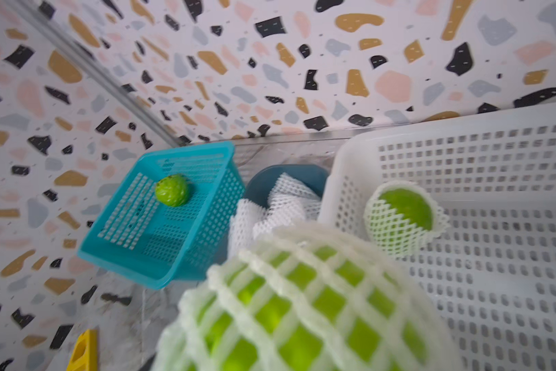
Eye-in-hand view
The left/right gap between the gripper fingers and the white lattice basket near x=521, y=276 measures 0.233 m right.
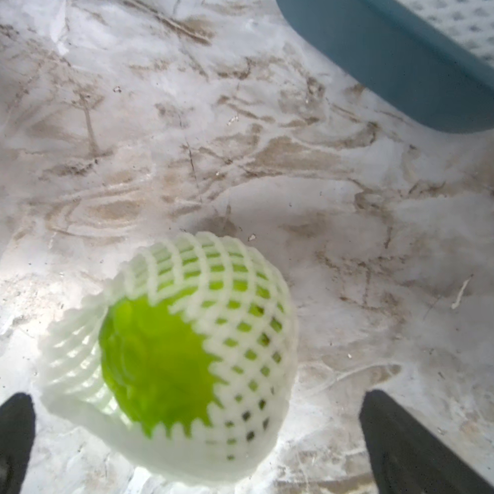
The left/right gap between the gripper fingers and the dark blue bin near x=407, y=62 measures 0.079 m right.
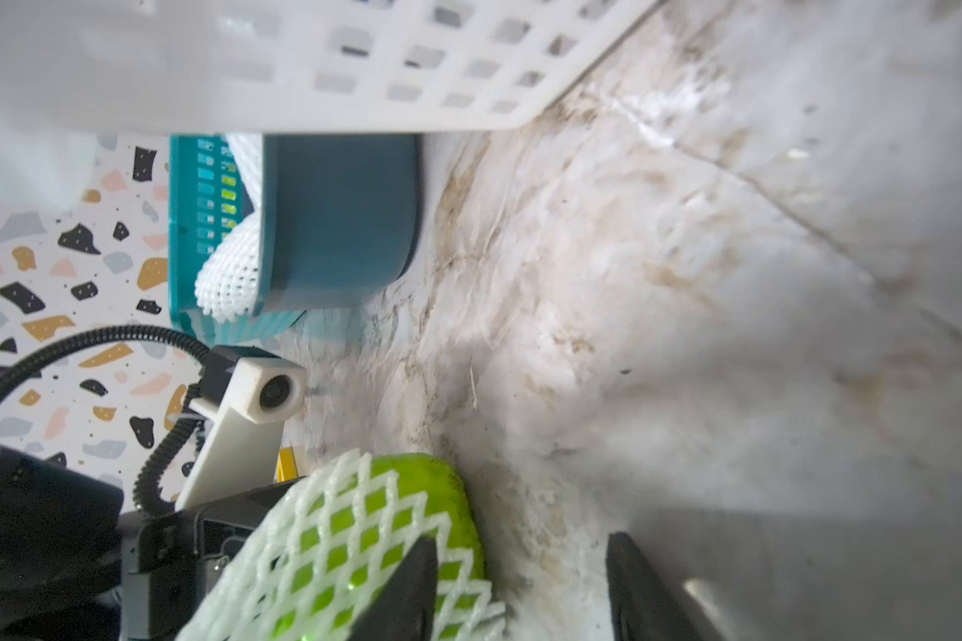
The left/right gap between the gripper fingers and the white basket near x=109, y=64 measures 0.058 m left.
